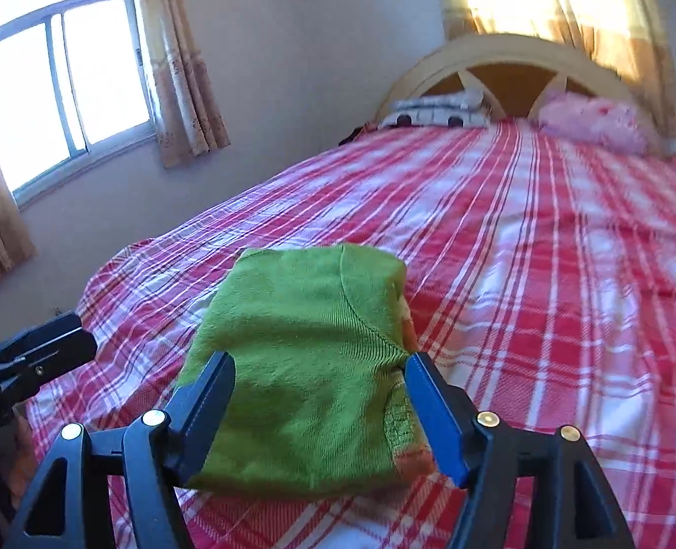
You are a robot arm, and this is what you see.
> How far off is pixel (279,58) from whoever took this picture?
Approx. 163.3 cm
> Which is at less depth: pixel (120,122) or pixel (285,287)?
Pixel (285,287)
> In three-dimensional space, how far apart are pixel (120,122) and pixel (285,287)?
Approx. 158.7 cm
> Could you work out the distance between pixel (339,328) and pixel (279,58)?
Approx. 205.0 cm
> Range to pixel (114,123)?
Approx. 112.8 cm
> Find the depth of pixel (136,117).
Approx. 121.9 cm
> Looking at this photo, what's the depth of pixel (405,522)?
Approx. 14.7 cm
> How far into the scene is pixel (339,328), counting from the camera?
Approx. 24.1 cm
